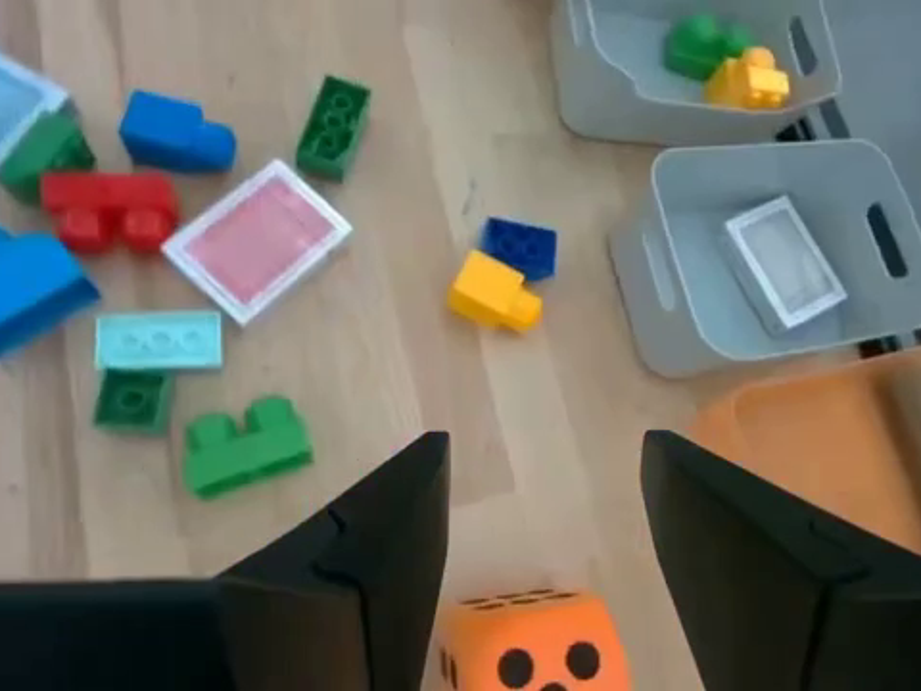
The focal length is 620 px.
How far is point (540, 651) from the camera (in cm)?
28.0
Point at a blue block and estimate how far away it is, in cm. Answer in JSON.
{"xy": [8, 288], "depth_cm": 31.3}
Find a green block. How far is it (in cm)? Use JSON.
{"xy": [248, 446], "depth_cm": 32.1}
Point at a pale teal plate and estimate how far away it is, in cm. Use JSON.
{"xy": [158, 340], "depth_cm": 34.3}
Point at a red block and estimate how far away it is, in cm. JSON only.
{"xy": [112, 208], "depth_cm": 34.2}
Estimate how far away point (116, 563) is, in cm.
31.8
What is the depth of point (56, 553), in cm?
31.2
